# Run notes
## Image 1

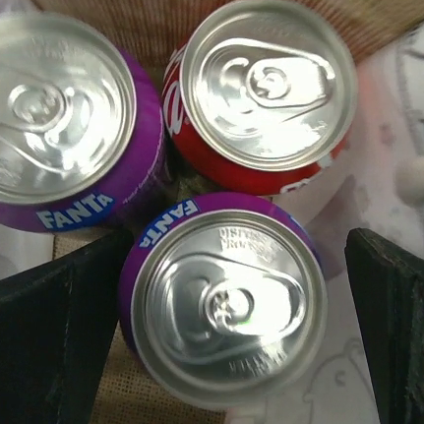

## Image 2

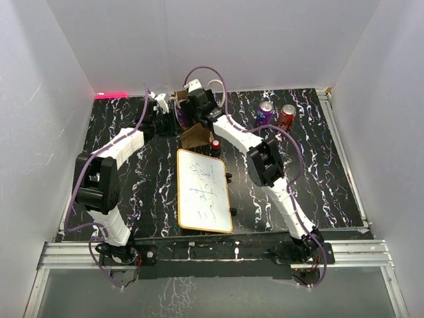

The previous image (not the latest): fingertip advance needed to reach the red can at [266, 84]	0.7 in
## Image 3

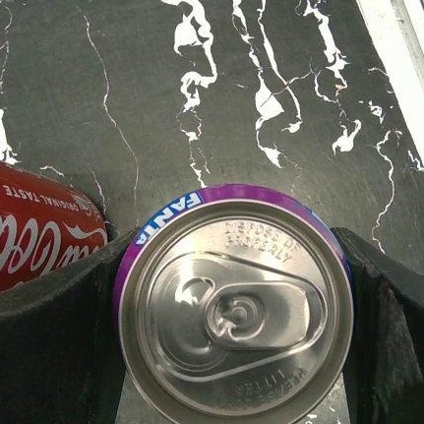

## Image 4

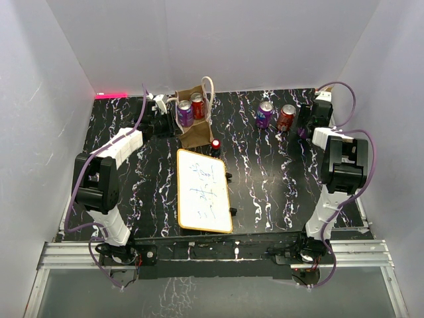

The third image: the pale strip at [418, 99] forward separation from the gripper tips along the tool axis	4.1 in
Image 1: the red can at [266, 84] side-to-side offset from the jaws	0.4 in right
